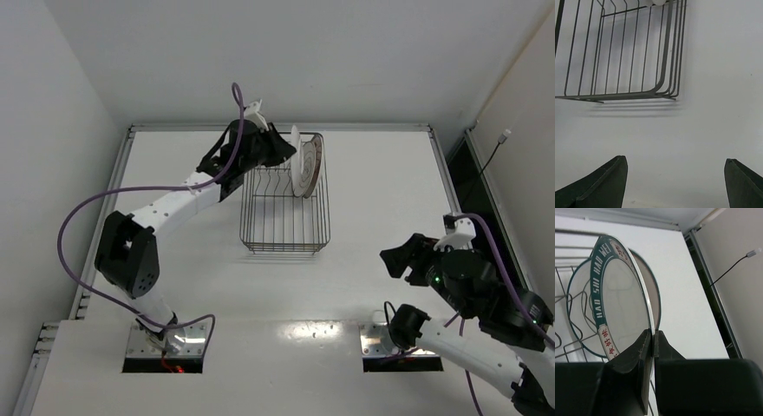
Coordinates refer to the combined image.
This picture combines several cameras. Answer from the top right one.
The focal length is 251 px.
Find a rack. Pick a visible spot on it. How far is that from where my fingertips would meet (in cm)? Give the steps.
Where the fingertips would meet: at (673, 163), depth ≈ 14.9 cm
Rack: at (616, 48), depth ≈ 54.2 cm
Forward = object depth - fingertip depth = 54.2 - 14.9 = 39.3 cm
Right of the fingertips ≈ -13.1 cm
Down from the fingertips ≈ -19.3 cm
Distance = √(forward² + right² + down²) = √(39.3² + (-13.1)² + (-19.3)²) = 45.7 cm
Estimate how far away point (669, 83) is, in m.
0.448
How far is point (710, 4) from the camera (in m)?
0.462
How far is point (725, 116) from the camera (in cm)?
41.8
